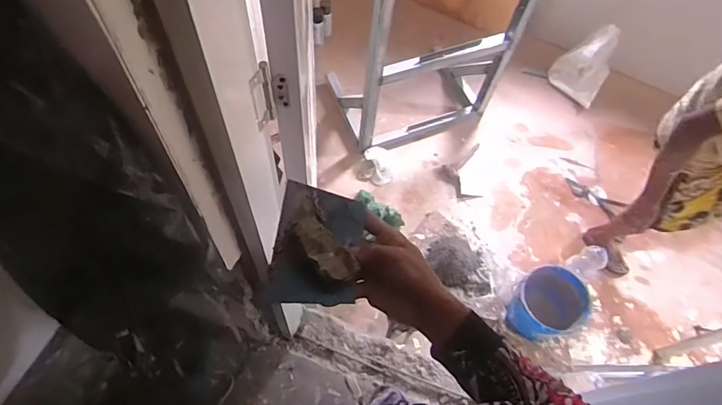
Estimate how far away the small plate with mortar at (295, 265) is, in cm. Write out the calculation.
Opposite edges: (325, 190), (299, 304)
Actual size ≈ 12.9 cm
Size in the image = sqrt((325 - 299)^2 + (304 - 190)^2) = 117 px
Focal length ≈ 450 px
Depth = focal length * actual size / size in the image = 450 * 12.9 / 117 = 49.6 cm
